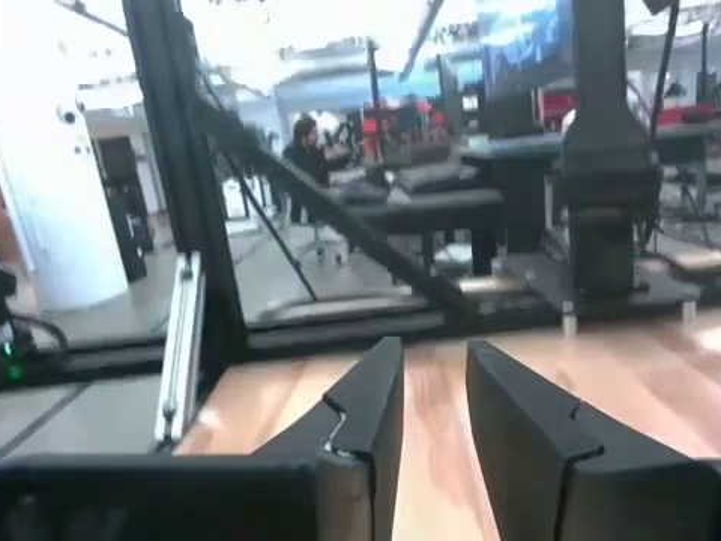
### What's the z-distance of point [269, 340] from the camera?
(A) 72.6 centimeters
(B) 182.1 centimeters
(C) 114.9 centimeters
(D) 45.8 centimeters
(D) 45.8 centimeters

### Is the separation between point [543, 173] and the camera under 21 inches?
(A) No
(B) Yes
(A) No

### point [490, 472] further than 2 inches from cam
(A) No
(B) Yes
(B) Yes

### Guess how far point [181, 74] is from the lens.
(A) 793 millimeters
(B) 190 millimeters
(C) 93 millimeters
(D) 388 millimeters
(D) 388 millimeters

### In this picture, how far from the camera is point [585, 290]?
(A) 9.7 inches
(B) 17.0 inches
(B) 17.0 inches

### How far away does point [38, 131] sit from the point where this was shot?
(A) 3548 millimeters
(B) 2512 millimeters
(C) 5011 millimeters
(A) 3548 millimeters

